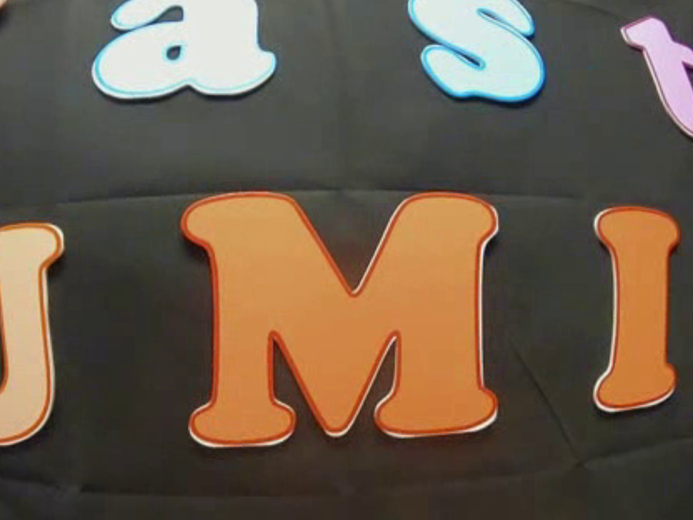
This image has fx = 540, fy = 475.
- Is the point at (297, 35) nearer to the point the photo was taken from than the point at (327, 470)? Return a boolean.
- false
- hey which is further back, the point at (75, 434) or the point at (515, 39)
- the point at (515, 39)
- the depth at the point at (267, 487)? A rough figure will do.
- 570 millimeters
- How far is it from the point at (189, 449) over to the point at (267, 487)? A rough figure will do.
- 108 millimeters
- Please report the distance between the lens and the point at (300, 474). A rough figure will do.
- 579 millimeters
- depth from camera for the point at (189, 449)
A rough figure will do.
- 562 millimeters
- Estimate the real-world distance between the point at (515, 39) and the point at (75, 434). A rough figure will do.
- 880 millimeters
